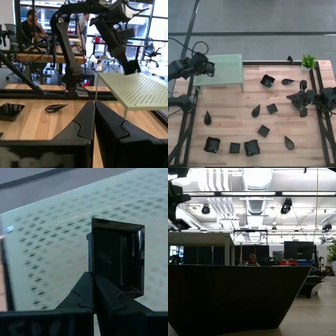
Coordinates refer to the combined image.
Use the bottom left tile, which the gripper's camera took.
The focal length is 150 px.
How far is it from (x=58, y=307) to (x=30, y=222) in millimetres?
163

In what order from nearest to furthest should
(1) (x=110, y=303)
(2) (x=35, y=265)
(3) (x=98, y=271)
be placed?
(1) (x=110, y=303) < (3) (x=98, y=271) < (2) (x=35, y=265)

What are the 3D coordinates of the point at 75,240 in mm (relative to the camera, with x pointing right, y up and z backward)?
(-10, 14, -186)

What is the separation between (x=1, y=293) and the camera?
12.61 inches

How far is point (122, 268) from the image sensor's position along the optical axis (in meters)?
0.13

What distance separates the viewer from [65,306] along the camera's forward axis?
0.06 meters

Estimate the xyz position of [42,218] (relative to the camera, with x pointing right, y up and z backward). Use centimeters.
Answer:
(-5.5, 4.4, -19.9)

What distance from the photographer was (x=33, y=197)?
142.0cm

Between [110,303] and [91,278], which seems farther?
[91,278]

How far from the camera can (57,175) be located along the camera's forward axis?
4.878 ft

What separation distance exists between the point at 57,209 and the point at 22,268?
3.46 inches

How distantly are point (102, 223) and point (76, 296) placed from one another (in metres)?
0.07

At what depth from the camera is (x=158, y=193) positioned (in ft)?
0.66

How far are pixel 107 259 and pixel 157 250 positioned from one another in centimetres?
8.4

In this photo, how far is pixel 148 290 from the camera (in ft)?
0.53

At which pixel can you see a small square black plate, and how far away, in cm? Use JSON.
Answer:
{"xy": [119, 259], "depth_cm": 12.8}

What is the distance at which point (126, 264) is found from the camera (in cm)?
13.0

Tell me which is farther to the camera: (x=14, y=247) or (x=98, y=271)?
(x=14, y=247)
